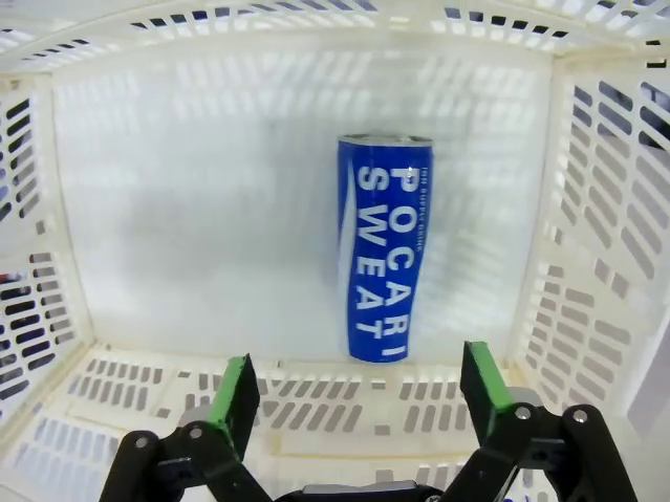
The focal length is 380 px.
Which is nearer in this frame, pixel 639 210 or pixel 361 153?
pixel 639 210

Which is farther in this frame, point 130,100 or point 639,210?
point 130,100

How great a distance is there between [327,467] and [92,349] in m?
0.231

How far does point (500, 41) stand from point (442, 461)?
0.836 ft

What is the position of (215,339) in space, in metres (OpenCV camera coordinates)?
(-0.093, 0.068, 0.280)

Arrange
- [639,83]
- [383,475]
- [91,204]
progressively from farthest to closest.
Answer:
[91,204], [383,475], [639,83]

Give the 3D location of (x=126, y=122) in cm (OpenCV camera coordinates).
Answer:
(-14.1, -8.8, 22.1)

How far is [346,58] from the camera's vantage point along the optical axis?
0.665ft

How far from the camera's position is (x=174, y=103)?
0.216 m

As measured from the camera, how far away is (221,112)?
8.59 inches

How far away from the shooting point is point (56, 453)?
6.89 inches

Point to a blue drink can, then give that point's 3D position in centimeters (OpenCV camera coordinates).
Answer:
[383, 263], at (2.6, 0.7, 20.2)

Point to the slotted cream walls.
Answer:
(592,210)

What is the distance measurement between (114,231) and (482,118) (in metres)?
0.266

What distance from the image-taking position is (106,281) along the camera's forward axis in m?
0.267

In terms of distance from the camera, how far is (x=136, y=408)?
23.0 centimetres

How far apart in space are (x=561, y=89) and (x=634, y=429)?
0.196m

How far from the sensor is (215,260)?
25.6 cm

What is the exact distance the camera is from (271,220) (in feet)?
0.797
